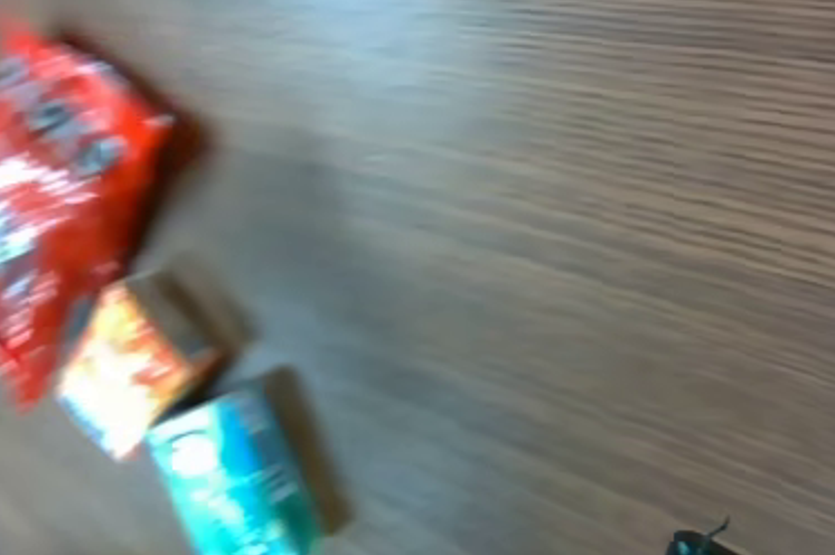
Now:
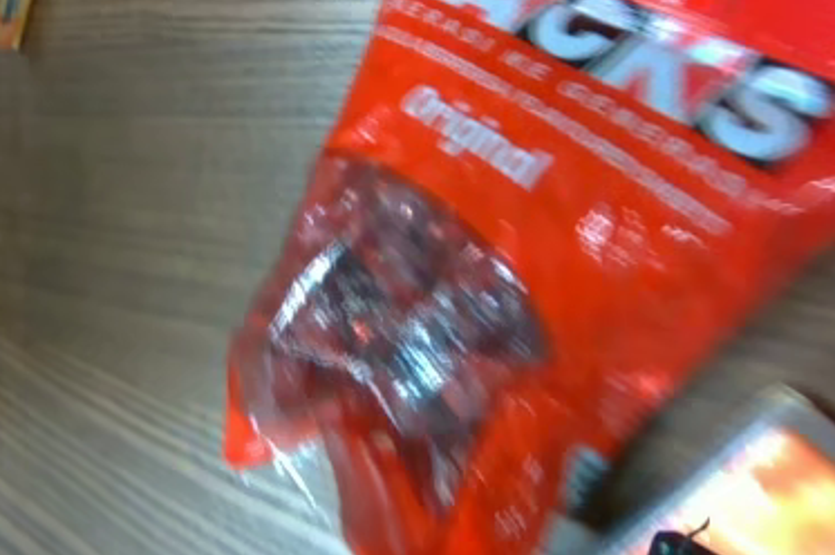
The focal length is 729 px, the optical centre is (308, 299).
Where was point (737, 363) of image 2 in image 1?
[143, 262]
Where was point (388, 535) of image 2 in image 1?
out of view
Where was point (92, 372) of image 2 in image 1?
out of view
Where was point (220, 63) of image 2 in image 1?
out of view
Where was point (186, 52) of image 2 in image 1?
out of view
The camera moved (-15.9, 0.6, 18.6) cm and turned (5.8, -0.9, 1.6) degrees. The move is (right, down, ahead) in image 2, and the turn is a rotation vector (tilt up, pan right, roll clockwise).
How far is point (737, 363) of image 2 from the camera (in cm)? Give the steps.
In image 1: (143, 262)
Lens distortion: small
Corrected for the turn = (143, 262) rotated by (-5.8, 0.9, -1.6) degrees = (155, 340)
Parallax in x = 155 - 737 = -582 px
Pixels from centre = 155 - 308 = -153 px
Depth = (focal length * move right - pixels from centre * move ahead) / parallax = (729 * (-15.9) - (-153) * 18.6) / (-582) = (-11591.1 - (-2845.8)) / (-582) = -8745.3 / (-582) = 15.0 cm
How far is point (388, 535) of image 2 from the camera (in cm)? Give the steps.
In image 1: out of view, so can't triangulate
Estimated depth ~ 15.0 cm
